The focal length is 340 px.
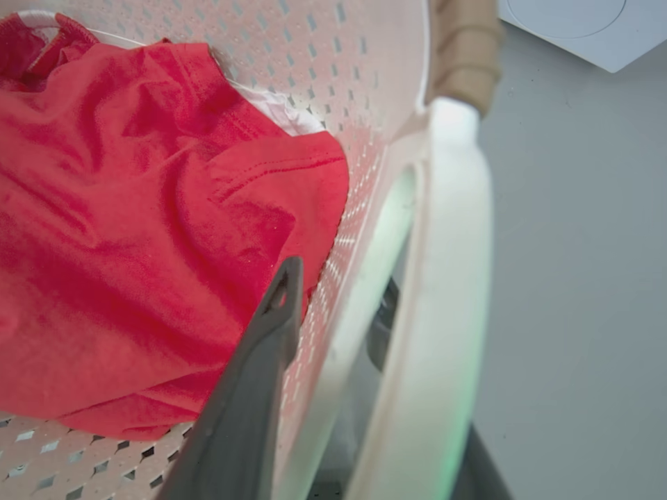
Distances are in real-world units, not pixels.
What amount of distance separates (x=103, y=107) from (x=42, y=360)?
0.157 meters

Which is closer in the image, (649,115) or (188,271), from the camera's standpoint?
(188,271)

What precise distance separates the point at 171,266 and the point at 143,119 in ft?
0.341

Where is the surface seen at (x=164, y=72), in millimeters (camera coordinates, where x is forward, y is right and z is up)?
(225, -114, 119)

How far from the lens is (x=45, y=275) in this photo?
18.1 cm

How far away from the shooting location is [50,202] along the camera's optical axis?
7.52 inches

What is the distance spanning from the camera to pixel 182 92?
22.2 cm

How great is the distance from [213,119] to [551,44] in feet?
1.531

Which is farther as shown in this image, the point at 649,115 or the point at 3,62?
the point at 649,115

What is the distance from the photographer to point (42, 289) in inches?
7.04

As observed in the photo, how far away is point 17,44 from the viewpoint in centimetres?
24.7

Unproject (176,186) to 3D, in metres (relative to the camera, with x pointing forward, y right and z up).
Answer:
(0.198, -0.092, 0.037)

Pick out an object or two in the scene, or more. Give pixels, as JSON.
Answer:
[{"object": "white handle", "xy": [447, 278]}]

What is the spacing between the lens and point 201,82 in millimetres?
222

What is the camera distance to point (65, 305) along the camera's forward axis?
181mm

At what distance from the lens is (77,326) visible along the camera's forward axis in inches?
7.10

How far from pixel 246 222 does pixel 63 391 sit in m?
0.133

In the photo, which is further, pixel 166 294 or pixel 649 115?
pixel 649 115
